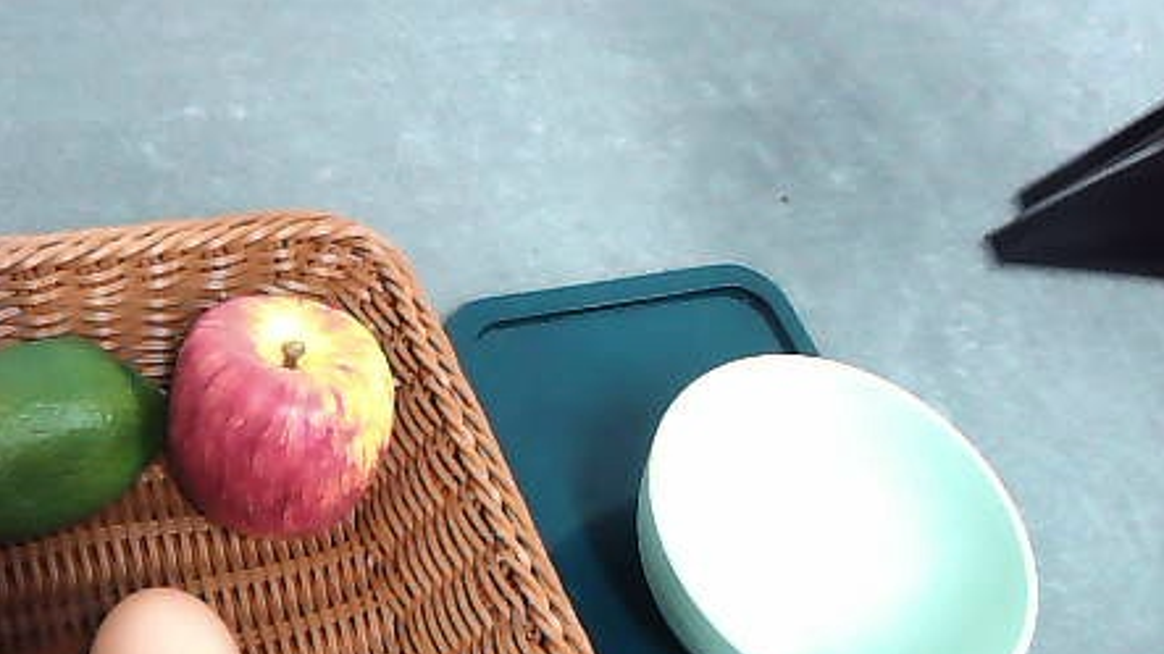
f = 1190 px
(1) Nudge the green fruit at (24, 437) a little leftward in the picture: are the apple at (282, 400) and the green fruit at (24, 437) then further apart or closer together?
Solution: further apart
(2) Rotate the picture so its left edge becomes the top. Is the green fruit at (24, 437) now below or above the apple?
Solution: above
